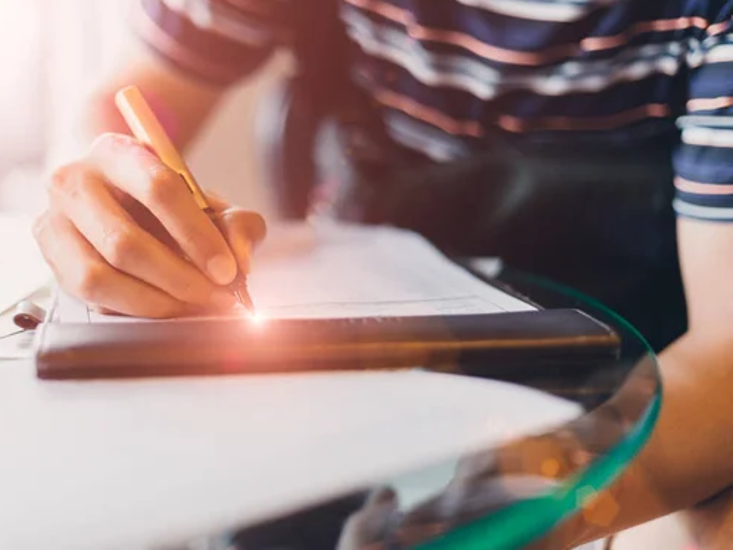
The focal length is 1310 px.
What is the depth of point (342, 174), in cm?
80.8
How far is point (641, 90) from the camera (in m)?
0.715
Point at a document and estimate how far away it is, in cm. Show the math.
Pixel: (349, 275)
Edges: (58, 302), (530, 306)
Size in pixels = √((530 - 58)² + (306 - 302)²) = 472 px
Physical size ≈ 20.9 cm
Depth = focal length × physical size / size in pixels = 1310 × 20.9 / 472 = 58.0 cm
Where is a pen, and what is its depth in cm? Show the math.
Pixel: (177, 163)
Edges: (127, 87), (253, 311)
Size in pixels = √((253 - 127)² + (311 - 87)²) = 257 px
Physical size ≈ 11.6 cm
Depth = focal length × physical size / size in pixels = 1310 × 11.6 / 257 = 59.1 cm
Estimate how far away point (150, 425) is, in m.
0.440
